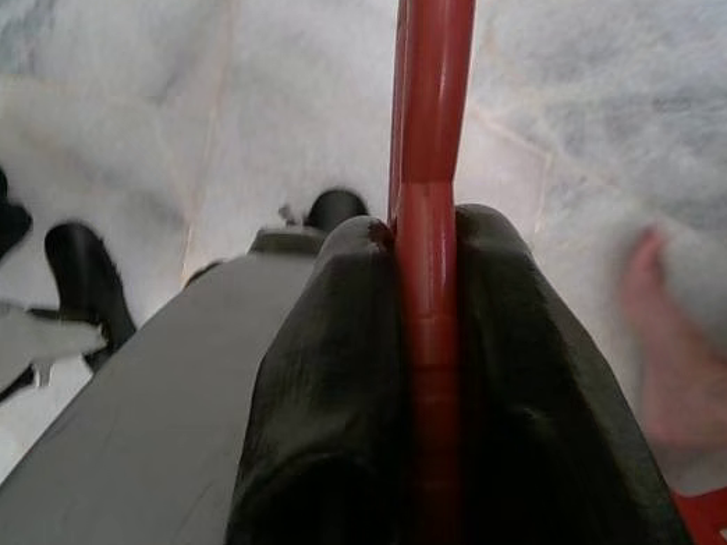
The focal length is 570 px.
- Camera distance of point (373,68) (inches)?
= 23.2
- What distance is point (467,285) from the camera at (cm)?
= 7.2
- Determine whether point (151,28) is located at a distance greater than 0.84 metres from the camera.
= no
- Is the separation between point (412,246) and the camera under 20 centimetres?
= yes
